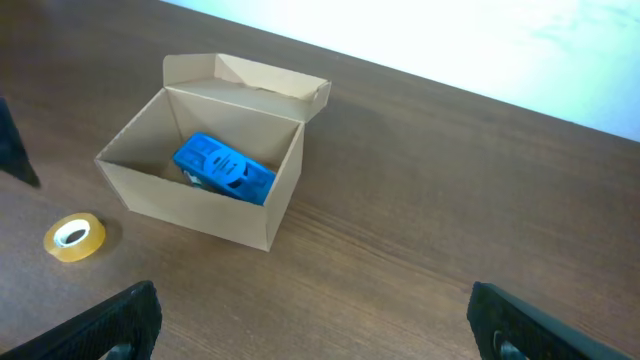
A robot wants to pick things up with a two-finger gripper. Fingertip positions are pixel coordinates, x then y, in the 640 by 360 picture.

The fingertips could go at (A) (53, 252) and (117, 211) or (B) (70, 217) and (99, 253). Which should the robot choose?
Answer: B

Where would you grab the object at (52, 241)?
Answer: [[60, 270], [81, 212]]

